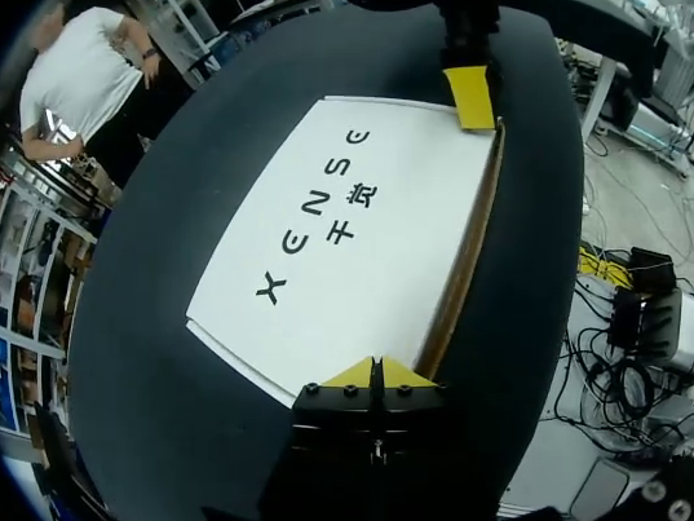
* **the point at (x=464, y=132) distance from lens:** 14.3 cm
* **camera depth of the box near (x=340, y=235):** 14.1 cm
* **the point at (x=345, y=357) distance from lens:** 12.0 cm
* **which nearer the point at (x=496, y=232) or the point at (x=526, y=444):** The point at (x=526, y=444)
